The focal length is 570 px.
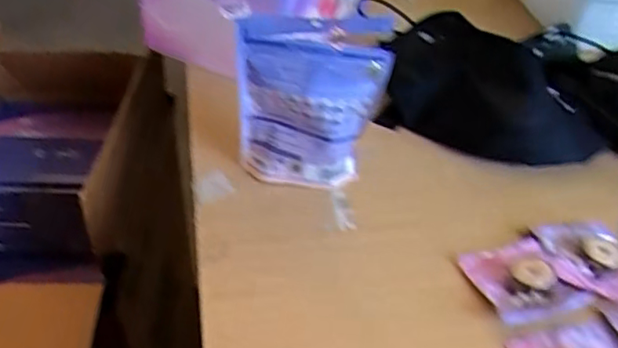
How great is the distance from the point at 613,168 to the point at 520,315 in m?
0.257

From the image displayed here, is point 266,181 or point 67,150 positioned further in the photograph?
point 67,150

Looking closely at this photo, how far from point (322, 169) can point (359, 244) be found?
8.3 centimetres

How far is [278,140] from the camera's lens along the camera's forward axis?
0.550m

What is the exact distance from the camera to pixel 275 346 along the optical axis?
42.3 centimetres

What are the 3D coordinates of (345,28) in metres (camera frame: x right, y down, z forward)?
(0.033, -0.133, 0.517)

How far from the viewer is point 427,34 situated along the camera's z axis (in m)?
0.645

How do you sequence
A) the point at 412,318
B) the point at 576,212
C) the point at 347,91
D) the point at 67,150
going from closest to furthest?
the point at 412,318
the point at 347,91
the point at 576,212
the point at 67,150

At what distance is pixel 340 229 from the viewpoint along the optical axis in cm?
52.3

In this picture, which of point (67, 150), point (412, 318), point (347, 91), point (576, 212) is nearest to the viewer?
point (412, 318)

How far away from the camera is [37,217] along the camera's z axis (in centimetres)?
93.3

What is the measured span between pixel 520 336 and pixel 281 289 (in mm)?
190

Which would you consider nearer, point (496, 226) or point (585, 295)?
point (585, 295)

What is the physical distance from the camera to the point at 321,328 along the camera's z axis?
43.8 centimetres

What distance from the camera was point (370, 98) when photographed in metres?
0.513

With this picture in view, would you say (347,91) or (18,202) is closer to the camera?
(347,91)

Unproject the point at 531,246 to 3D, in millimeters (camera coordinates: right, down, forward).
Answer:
(194, 63, 494)

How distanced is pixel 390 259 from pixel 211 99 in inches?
15.03

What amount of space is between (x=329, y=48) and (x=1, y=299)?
0.497 meters

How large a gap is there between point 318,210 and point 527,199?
0.217 m

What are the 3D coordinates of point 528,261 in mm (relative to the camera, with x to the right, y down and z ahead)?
(183, 73, 472)

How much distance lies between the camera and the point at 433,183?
0.591 meters

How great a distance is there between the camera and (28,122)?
96.9cm
